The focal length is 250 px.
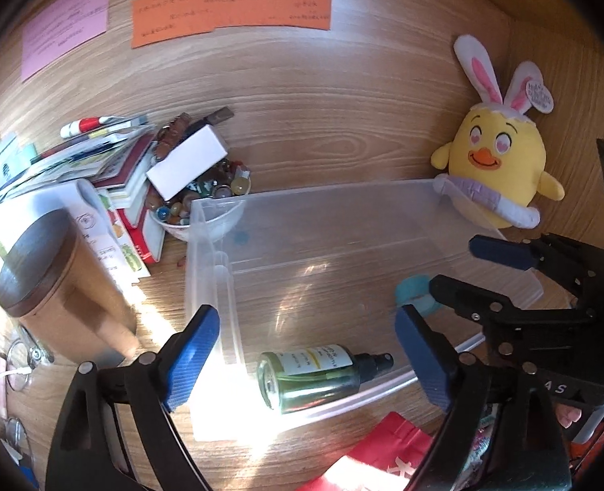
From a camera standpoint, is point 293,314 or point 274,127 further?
point 274,127

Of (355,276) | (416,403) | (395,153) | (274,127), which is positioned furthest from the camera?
(395,153)

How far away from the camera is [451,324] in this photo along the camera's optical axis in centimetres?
19.4

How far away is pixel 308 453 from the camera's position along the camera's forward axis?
12.3cm

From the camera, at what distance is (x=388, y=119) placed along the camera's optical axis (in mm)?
283

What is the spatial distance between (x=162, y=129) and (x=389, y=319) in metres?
0.299

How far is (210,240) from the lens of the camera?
8.22 inches

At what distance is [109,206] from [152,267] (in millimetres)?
91

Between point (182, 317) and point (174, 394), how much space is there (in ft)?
0.472

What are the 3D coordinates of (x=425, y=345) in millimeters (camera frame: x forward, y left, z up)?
(77, -45, -37)

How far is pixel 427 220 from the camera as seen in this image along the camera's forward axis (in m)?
0.268

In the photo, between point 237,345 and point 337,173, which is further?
point 337,173

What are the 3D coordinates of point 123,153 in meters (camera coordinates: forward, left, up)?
(0.157, 0.153, 0.077)

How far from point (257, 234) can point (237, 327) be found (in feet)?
0.273

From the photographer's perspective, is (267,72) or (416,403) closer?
(416,403)

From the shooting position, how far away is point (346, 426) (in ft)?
0.451

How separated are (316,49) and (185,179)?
0.633 ft

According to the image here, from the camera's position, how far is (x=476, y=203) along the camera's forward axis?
0.797 ft

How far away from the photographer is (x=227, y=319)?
19.3cm

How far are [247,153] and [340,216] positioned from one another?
0.456ft

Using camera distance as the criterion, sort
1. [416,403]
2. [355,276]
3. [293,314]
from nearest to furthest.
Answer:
[416,403] < [293,314] < [355,276]

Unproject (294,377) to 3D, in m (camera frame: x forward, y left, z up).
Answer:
(0.118, 0.004, -0.070)

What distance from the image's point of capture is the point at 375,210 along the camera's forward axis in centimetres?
23.3
